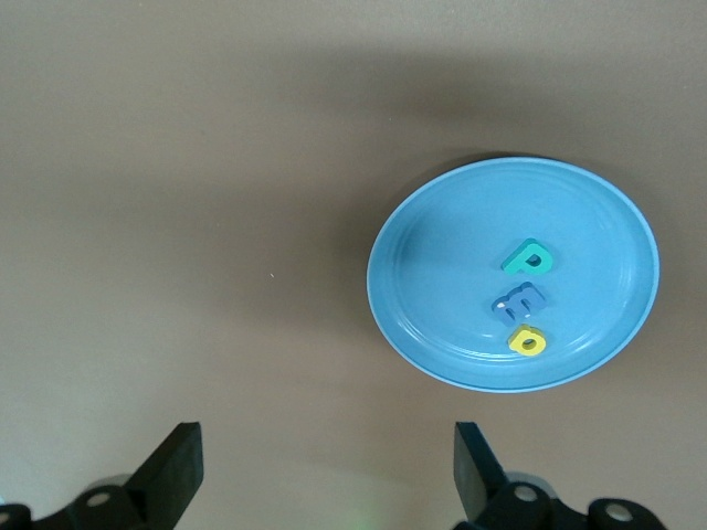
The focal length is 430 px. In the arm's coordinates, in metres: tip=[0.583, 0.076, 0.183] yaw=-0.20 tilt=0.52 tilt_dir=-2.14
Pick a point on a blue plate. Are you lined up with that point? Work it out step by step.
Blue plate: at (442, 277)
Spot straight below the gripper: (387, 234)
Error right in the picture ≈ 0.041 m
Error up in the picture ≈ -0.044 m
Picture right, in the arm's axes = (cos(yaw), sin(yaw)) = (cos(-0.20), sin(-0.20)) = (0.980, -0.199)
Picture up, in the arm's axes = (-sin(yaw), cos(yaw)) = (0.199, 0.980)
Move = error right * picture right + error up * picture up = 0.041 * (0.980, -0.199) + (-0.044) * (0.199, 0.980) = (0.031, -0.051) m
Target = tip + move = (0.583, 0.076) + (0.031, -0.051) = (0.614, 0.025) m
Distance to move = sqrt(0.031^2 + (-0.051)^2) = 0.060 m
Lined up (within 0.02 m)? 0.060 >= 0.02, so no
